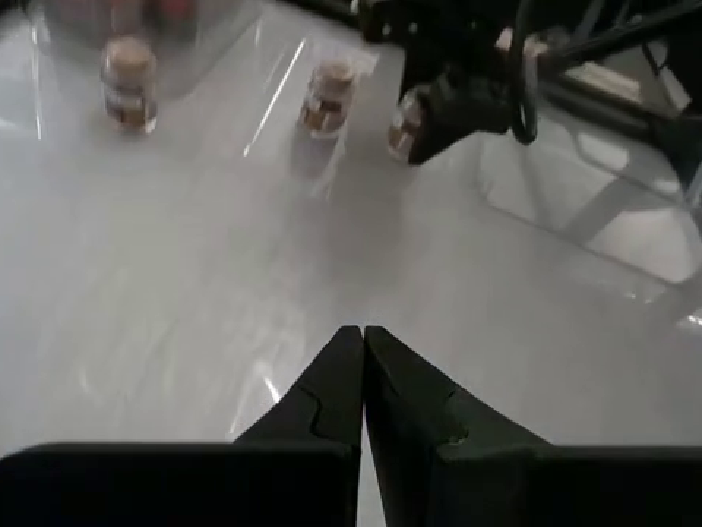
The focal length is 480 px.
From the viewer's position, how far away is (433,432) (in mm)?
61

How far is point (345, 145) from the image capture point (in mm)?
436

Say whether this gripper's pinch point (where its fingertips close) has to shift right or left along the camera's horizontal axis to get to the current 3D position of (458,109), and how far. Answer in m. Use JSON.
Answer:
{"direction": "right", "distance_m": 0.067}

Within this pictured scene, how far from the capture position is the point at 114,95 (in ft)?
1.108

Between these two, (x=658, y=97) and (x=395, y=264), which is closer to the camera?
(x=395, y=264)

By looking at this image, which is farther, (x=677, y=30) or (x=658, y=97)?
(x=658, y=97)

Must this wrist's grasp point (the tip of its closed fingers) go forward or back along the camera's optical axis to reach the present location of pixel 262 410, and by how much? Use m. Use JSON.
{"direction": "forward", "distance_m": 0.158}

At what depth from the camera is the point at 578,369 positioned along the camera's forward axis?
0.362 m

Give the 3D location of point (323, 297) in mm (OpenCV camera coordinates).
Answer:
(-19, 24, 329)

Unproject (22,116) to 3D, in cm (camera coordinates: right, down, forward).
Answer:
(-24.6, -11.0, 33.8)

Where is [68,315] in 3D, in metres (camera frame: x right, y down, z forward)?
(-0.164, 0.030, 0.263)

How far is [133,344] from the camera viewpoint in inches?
10.48

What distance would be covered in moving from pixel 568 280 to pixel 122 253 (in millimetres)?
357

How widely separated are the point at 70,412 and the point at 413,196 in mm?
305

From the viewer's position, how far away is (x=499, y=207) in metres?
0.450

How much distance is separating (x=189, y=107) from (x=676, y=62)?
61.8 cm

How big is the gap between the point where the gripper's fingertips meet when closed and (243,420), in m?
0.178

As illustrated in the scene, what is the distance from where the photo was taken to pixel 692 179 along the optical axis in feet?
1.863

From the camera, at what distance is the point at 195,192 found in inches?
13.72

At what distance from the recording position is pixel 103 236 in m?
0.301

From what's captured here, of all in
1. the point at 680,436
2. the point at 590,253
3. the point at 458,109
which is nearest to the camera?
the point at 458,109

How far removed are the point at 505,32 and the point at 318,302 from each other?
0.779 ft

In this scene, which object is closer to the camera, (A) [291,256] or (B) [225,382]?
(B) [225,382]

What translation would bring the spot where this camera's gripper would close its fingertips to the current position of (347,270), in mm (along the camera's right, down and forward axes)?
(-7, -15, 240)

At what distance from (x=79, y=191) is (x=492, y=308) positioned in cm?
31.4

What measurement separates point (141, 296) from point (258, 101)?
23.1cm

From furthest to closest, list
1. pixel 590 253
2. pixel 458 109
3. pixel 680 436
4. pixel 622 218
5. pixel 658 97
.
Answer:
1. pixel 658 97
2. pixel 622 218
3. pixel 590 253
4. pixel 680 436
5. pixel 458 109
